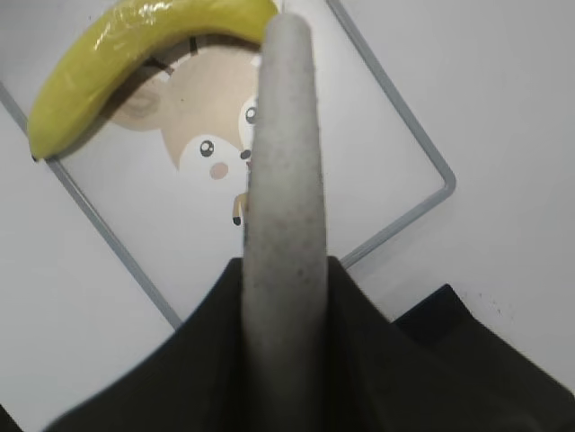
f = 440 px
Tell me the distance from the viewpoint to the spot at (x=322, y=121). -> Approximately 30.6 centimetres.
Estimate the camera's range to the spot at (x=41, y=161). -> Approximately 31.1 centimetres.
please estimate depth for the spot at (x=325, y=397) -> Approximately 9.3 centimetres.
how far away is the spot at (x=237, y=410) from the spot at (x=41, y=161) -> Approximately 28.6 centimetres.
